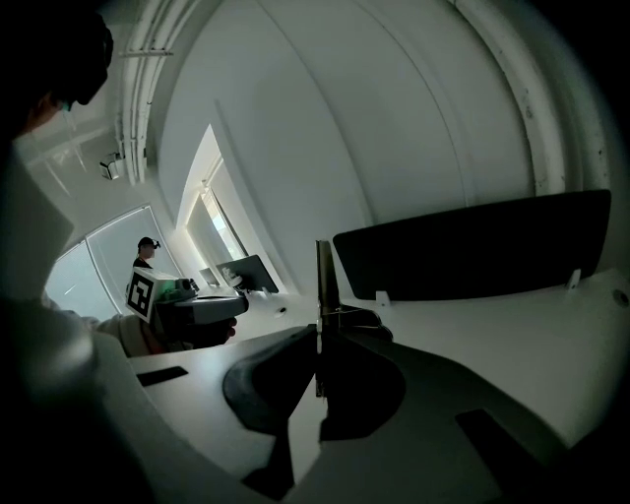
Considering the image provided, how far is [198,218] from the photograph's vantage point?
140.4cm

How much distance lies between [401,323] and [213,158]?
1.360 meters

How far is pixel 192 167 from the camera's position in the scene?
0.783 meters

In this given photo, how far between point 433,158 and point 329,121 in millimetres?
312

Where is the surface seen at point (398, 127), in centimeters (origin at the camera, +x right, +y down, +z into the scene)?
(20.8, -32.7, 29.3)

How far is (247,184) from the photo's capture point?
61.0 centimetres

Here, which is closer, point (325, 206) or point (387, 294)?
point (387, 294)

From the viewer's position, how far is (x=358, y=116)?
32.1cm

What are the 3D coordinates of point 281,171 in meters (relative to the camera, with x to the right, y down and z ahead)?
(-0.142, -0.306, 0.516)

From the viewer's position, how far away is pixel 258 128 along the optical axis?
46.3 centimetres

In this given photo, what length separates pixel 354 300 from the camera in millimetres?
516

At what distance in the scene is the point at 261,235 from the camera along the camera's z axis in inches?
27.70

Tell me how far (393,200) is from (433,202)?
11.5cm

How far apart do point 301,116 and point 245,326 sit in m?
0.894

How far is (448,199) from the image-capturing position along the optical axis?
31.5cm

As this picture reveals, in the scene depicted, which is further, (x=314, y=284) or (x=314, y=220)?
(x=314, y=284)

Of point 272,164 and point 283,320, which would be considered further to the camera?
point 283,320
